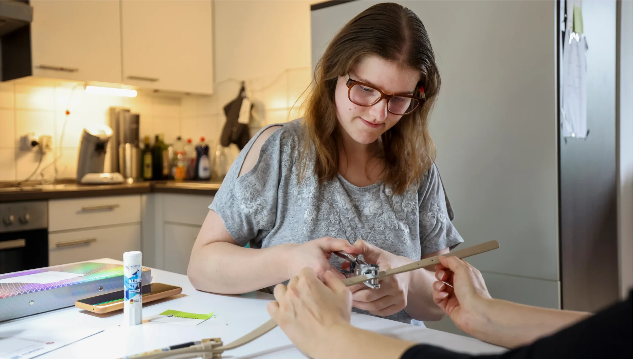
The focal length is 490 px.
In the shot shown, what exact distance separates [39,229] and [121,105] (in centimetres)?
111

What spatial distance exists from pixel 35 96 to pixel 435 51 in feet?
7.13

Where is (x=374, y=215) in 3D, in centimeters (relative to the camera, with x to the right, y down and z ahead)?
(14, 9, 117)

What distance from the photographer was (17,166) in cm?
263

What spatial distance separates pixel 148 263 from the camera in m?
2.80

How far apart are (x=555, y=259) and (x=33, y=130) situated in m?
2.64

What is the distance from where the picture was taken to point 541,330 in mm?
713

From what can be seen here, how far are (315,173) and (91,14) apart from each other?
205 centimetres

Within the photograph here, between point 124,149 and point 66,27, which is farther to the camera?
point 124,149

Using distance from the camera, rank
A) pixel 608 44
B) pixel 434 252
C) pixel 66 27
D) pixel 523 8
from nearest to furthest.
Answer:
1. pixel 434 252
2. pixel 523 8
3. pixel 608 44
4. pixel 66 27

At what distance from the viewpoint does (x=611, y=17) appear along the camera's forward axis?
83.3 inches

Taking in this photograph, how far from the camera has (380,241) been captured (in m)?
1.14

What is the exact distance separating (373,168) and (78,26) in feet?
6.69

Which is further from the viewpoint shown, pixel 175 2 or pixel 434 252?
pixel 175 2

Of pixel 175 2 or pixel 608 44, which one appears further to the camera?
pixel 175 2

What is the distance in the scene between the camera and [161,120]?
3287 mm

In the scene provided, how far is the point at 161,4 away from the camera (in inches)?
115

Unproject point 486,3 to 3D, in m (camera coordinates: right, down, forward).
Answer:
(0.58, -0.60, 1.66)

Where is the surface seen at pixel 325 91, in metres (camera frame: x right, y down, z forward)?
(0.02, -0.22, 1.18)

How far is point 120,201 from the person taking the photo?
2535 millimetres

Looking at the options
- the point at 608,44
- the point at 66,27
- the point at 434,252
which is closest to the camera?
the point at 434,252

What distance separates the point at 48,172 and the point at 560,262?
2.61 m

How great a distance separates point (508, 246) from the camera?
5.40 feet
